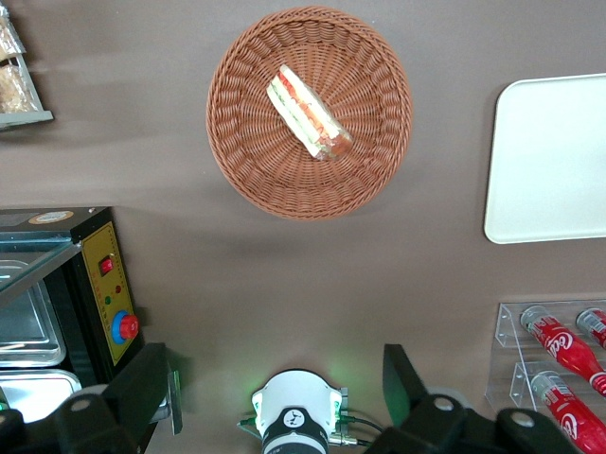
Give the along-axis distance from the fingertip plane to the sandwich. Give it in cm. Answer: 34 centimetres.
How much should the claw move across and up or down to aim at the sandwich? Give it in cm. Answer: 2 centimetres right, 15 centimetres up.
